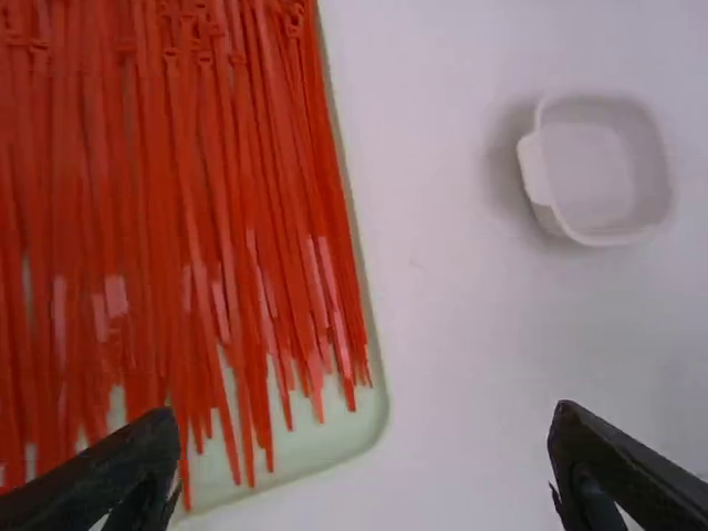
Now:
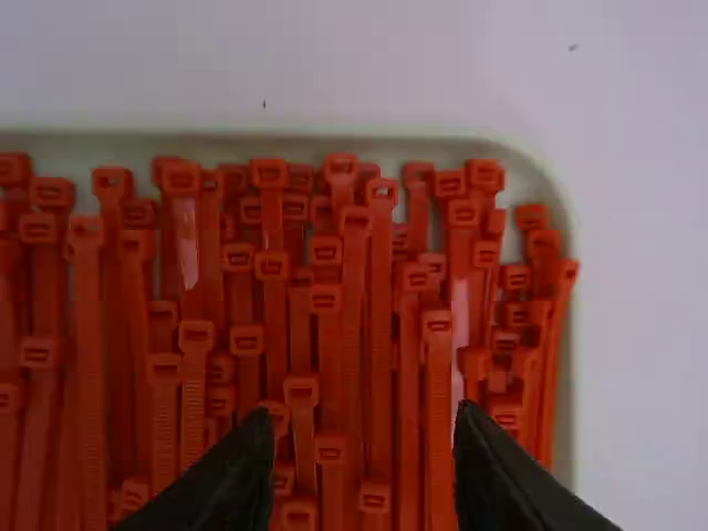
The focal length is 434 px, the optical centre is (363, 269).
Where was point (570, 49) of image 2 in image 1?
out of view
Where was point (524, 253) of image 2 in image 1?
out of view
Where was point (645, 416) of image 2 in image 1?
[365, 67]
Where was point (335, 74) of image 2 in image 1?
out of view
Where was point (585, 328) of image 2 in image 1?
[330, 24]
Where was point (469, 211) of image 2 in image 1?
out of view
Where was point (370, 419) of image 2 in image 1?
[229, 34]
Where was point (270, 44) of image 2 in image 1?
out of view
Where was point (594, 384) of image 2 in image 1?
[338, 49]
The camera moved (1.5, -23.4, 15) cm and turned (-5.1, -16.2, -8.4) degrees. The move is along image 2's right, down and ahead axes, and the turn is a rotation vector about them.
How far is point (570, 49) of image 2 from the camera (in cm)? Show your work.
In image 1: out of view, so can't triangulate
Depth by eye ~ 15.2 cm
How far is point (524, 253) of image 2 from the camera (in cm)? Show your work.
In image 1: out of view, so can't triangulate
Depth by eye ~ 14.3 cm
